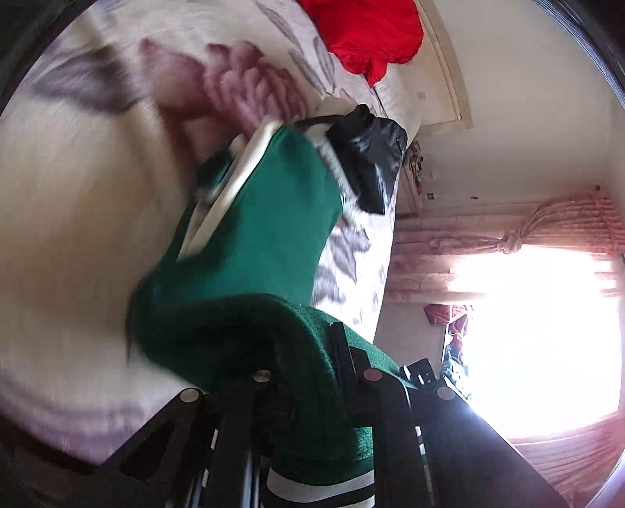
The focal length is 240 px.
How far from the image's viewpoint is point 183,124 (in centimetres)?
25.4

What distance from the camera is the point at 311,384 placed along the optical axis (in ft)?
0.258

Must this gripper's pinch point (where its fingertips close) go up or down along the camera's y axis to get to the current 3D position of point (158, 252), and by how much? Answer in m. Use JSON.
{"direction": "up", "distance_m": 0.051}

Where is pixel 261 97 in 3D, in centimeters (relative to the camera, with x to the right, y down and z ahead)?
(-10.5, -32.9, 37.6)

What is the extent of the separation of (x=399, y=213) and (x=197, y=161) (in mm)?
1717

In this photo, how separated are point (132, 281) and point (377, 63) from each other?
1113mm

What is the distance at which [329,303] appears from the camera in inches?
21.07

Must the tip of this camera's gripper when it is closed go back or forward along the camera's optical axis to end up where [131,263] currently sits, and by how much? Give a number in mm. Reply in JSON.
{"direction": "forward", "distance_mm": 83}

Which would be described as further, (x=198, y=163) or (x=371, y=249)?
(x=371, y=249)

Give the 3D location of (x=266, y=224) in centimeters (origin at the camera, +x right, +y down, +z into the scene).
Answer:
(-5.7, -4.8, 27.3)

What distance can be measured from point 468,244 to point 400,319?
26.81 inches

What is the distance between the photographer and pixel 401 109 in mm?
1058

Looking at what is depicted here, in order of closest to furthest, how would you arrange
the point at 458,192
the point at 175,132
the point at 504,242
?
the point at 175,132, the point at 504,242, the point at 458,192

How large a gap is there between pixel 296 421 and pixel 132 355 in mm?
257

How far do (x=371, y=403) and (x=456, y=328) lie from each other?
1.650 meters

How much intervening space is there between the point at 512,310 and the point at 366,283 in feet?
4.547

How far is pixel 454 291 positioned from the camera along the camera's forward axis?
51.08 inches

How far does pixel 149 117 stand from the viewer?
20.7 cm

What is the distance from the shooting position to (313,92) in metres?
0.526

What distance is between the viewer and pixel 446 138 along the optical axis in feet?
4.382

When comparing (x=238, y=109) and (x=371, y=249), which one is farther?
(x=371, y=249)

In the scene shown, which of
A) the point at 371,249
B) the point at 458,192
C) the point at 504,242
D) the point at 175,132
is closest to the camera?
the point at 175,132

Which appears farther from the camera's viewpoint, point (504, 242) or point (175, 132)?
point (504, 242)

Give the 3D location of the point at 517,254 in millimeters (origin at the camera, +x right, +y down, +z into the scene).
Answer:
(1311, -72, 1141)

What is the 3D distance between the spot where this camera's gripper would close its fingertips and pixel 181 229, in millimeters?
210

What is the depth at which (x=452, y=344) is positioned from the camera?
53.48 inches

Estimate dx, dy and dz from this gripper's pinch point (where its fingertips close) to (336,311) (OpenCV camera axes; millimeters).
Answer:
(51, 74, 435)
